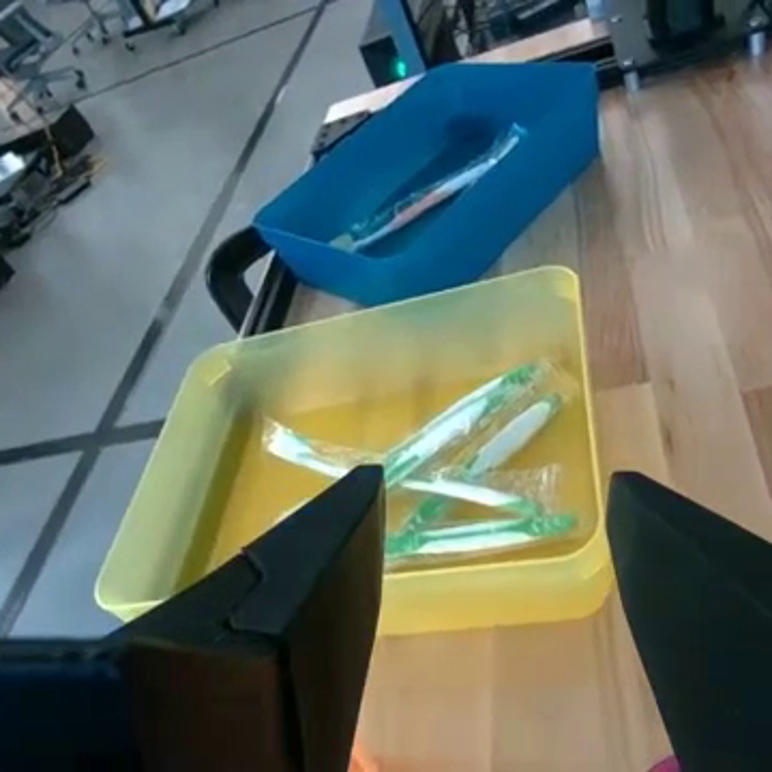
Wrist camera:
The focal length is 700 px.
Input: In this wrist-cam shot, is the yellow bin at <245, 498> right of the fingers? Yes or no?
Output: No
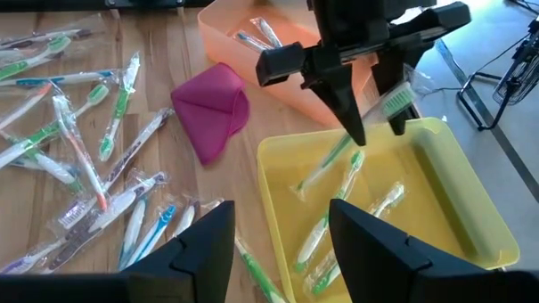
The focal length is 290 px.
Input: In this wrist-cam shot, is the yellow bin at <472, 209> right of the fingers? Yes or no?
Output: Yes
